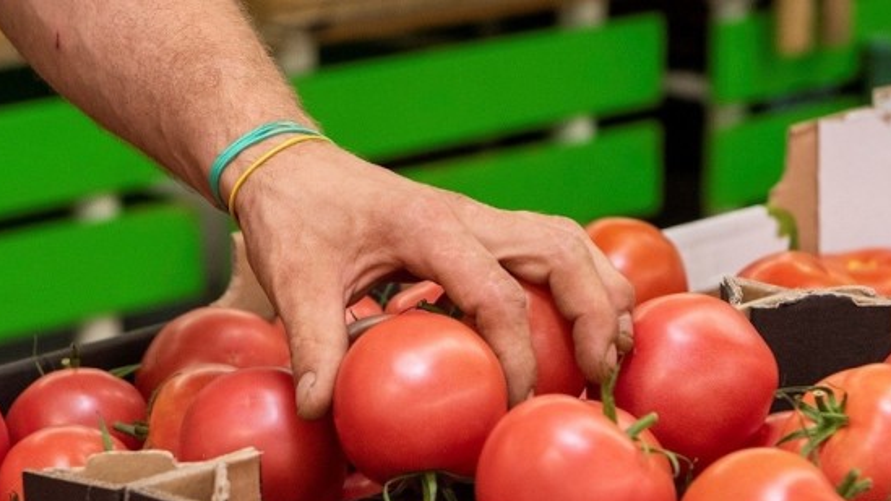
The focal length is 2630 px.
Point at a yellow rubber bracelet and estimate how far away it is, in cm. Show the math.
Position in the image: (263, 161)
Opposite edges: (226, 203), (322, 135)
Span in pixels = sqrt((322 - 226)^2 + (203 - 135)^2) = 118 px
Real span ≈ 5.1 cm
Depth = focal length * real span / span in pixels = 2630 * 5.1 / 118 = 113.7 cm
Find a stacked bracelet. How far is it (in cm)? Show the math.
Position in the image: (252, 141)
Opposite edges: (208, 184), (297, 124)
Span in pixels = sqrt((297 - 208)^2 + (184 - 124)^2) = 107 px
Real span ≈ 4.7 cm
Depth = focal length * real span / span in pixels = 2630 * 4.7 / 107 = 115.5 cm
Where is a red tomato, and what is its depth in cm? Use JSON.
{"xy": [573, 490], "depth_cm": 98.6}
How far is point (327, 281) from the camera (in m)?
1.091
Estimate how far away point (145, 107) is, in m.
1.213
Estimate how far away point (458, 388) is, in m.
1.034
